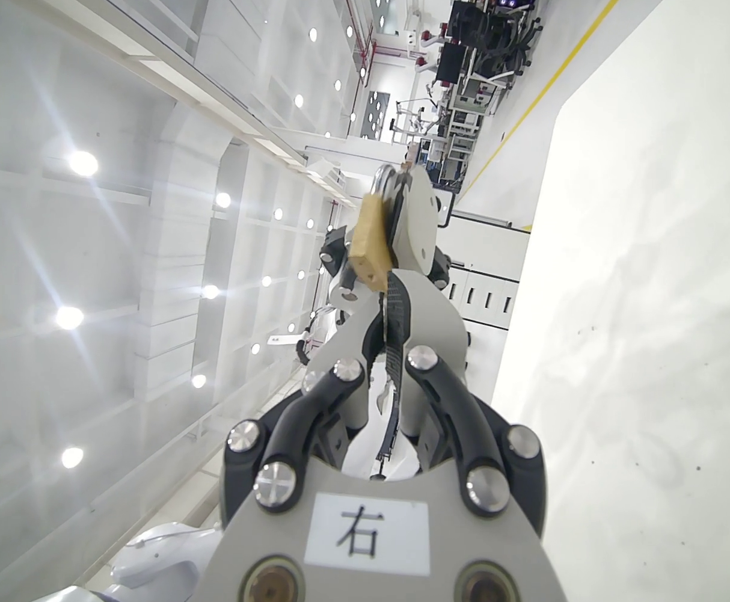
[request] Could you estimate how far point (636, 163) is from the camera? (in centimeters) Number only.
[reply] 25.4
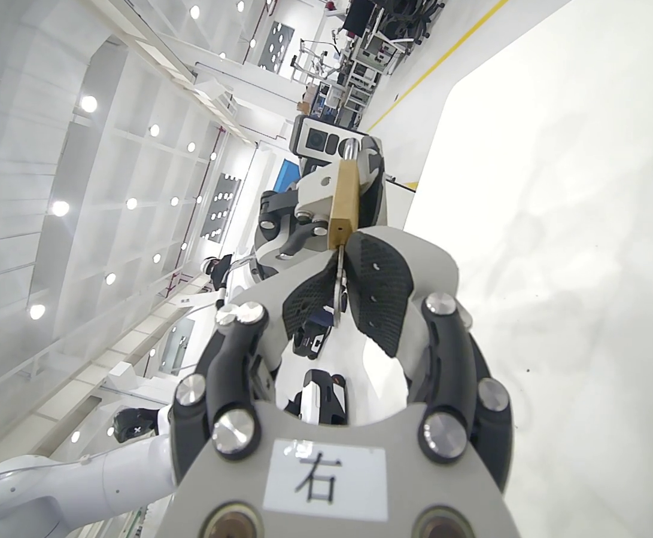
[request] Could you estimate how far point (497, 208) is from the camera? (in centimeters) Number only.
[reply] 32.7
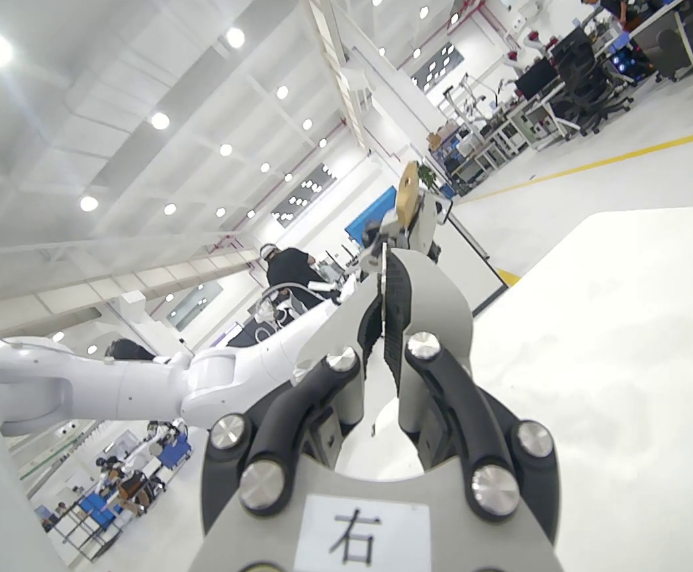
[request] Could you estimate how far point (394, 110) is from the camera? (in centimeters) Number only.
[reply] 574.3
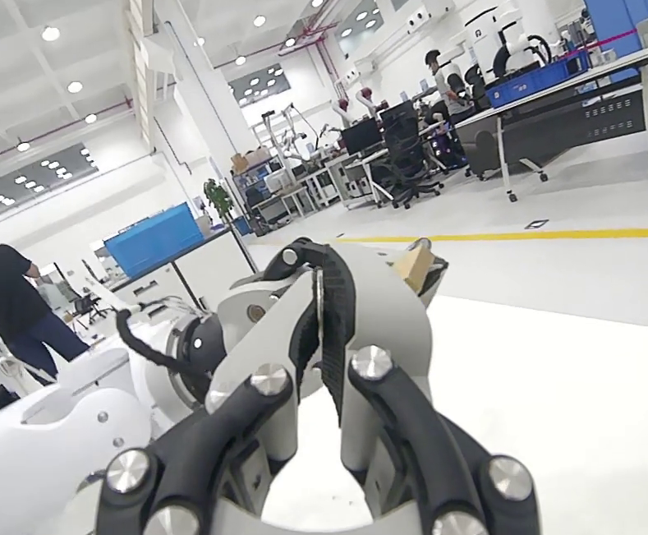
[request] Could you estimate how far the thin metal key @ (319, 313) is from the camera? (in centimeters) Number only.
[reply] 13.1
